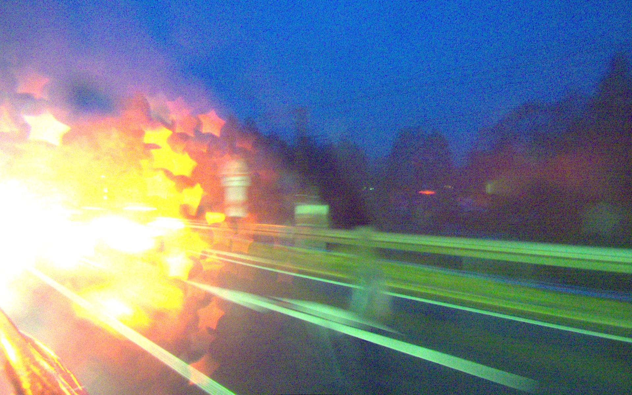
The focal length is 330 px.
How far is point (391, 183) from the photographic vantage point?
24718mm

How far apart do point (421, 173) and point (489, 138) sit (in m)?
28.8

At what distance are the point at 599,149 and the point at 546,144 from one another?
494cm

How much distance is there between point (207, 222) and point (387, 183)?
60.1 feet

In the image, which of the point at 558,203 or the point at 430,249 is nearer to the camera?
the point at 430,249

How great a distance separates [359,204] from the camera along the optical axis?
85.3 feet

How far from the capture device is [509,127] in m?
43.2

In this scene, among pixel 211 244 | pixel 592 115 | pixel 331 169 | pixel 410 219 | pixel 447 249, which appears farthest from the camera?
pixel 592 115

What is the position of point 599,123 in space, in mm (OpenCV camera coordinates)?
(31765, -7826, 36152)

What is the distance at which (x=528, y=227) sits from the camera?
4044 centimetres

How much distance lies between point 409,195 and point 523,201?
23574mm

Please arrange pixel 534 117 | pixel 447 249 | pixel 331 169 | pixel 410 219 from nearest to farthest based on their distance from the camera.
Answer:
1. pixel 447 249
2. pixel 410 219
3. pixel 331 169
4. pixel 534 117

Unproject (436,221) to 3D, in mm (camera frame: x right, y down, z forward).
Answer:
(7430, 1409, 19378)

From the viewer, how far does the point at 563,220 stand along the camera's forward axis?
3498cm

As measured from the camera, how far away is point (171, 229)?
737 centimetres

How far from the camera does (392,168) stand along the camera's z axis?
22301 millimetres

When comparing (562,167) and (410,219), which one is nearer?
(410,219)

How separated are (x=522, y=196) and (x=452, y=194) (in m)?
21.1

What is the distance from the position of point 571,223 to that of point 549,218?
86.3 inches

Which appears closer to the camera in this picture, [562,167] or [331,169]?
[331,169]

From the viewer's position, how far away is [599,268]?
14.1 feet

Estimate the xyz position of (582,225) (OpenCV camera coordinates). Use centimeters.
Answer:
(3050, 321, 3693)

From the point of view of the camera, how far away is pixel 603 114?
121 ft
